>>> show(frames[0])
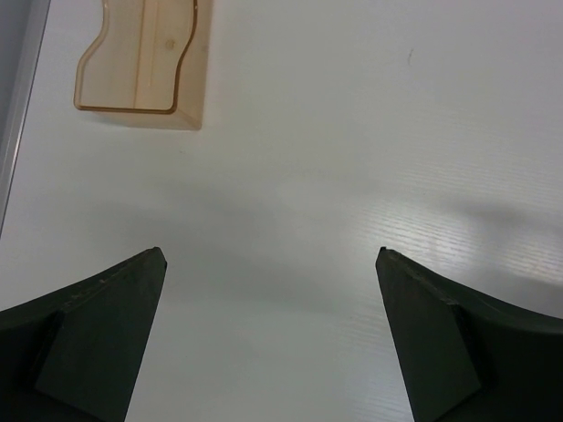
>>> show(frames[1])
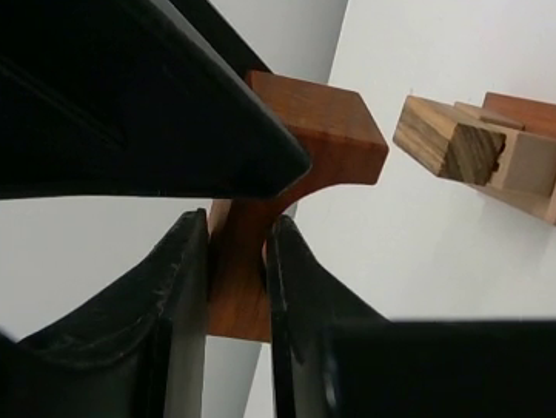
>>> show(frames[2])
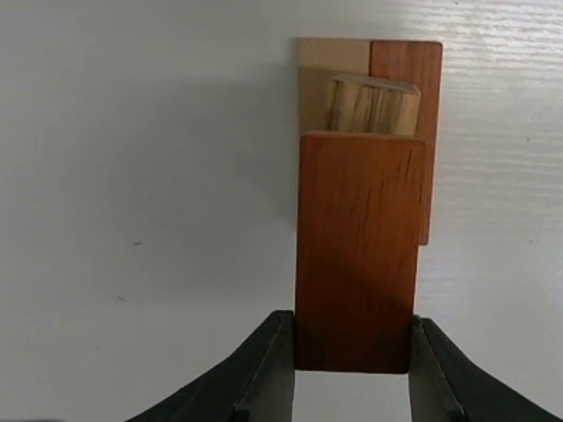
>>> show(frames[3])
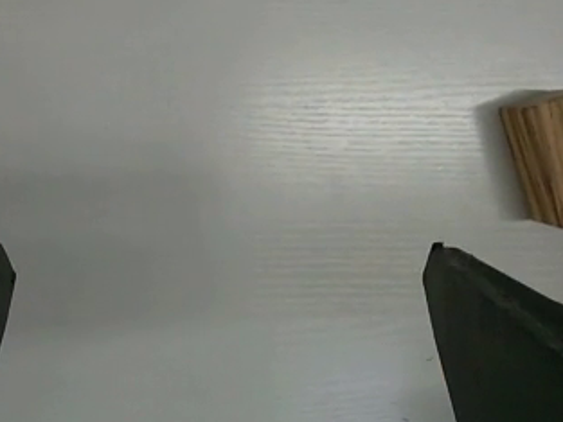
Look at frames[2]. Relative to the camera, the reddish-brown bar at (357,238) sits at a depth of 13 cm.
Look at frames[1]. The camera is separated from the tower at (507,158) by 30 cm.
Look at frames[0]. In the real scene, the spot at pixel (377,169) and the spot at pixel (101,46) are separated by 24 cm, point to point.
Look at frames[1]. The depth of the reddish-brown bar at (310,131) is 12 cm.
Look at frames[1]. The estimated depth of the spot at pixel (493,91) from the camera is 39 cm.
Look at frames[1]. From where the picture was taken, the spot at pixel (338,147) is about 13 cm away.
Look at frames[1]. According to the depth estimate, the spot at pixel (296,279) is 10 cm from the camera.
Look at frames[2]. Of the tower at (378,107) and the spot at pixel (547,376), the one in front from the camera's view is the tower at (378,107).
